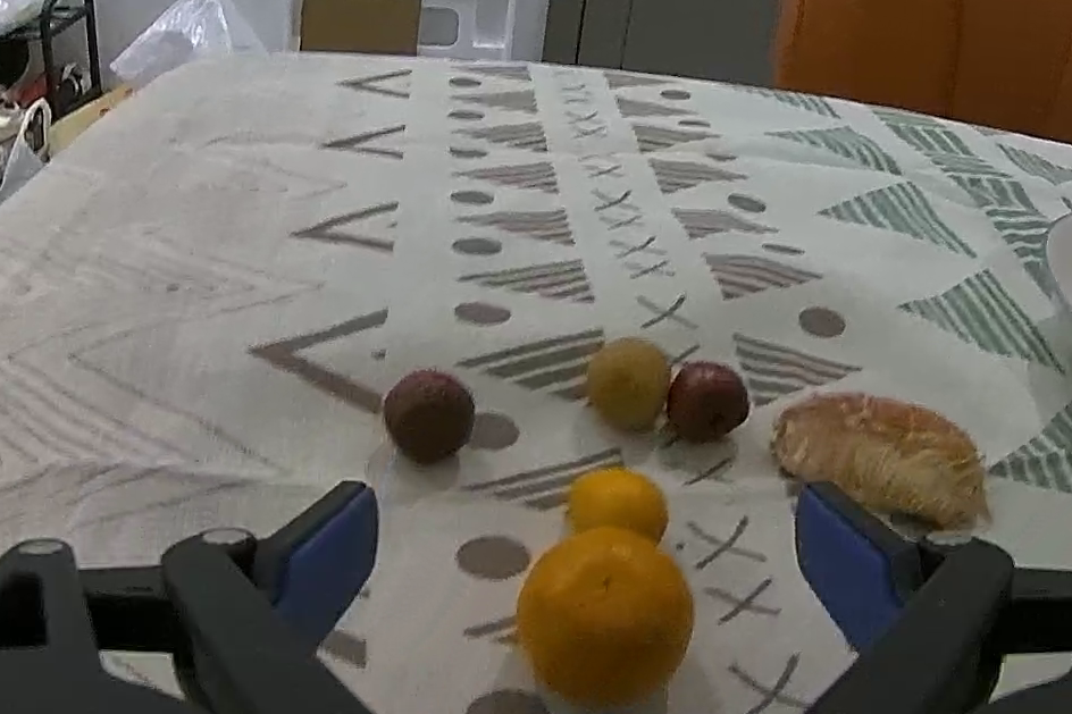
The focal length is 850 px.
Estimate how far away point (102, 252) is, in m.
0.290
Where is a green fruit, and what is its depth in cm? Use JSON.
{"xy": [628, 384], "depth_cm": 25.0}
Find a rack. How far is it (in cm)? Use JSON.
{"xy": [90, 33], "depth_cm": 154.1}
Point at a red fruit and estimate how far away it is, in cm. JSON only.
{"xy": [708, 401], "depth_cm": 24.8}
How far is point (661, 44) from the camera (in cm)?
172.1
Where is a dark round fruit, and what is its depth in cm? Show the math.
Pixel: (427, 414)
Endpoints: (409, 373), (451, 457)
Span in the image = sqrt((451 - 409)^2 + (457 - 373)^2) = 94 px
True span: about 2.6 cm
Distance from the camera = focal length * true span / span in the image = 850 * 2.6 / 94 = 23.5 cm
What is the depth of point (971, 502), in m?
0.237
